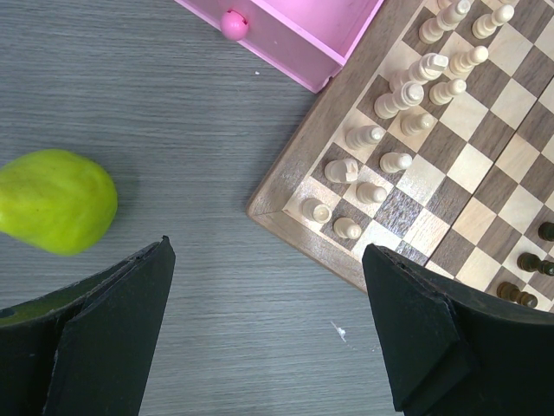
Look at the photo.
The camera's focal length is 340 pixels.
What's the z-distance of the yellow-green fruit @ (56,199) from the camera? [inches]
7.7
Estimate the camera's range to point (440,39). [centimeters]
25.2
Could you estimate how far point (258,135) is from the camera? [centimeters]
27.0
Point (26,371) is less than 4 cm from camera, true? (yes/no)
No
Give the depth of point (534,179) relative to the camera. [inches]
10.7
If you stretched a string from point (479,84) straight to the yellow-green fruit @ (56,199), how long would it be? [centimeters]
30.5
